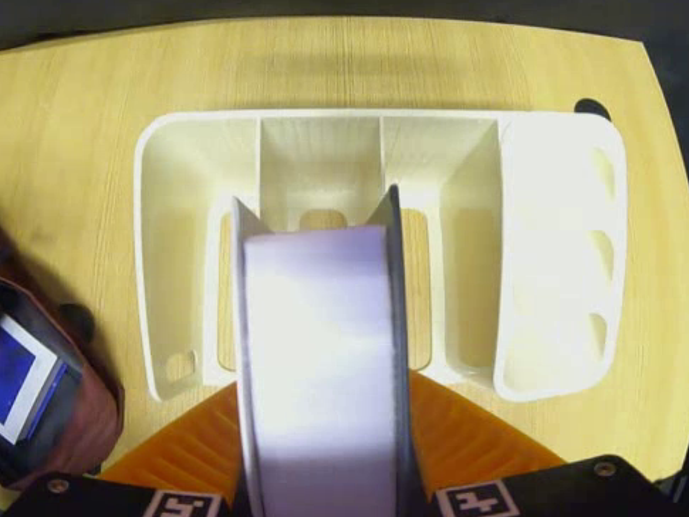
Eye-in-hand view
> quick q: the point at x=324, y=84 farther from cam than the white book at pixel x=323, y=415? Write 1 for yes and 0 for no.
1
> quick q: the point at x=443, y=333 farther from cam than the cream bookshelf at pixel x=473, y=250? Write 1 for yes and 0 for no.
1
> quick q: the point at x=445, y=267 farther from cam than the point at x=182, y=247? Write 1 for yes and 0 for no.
1
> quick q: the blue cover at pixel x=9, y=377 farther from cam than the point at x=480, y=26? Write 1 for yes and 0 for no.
0
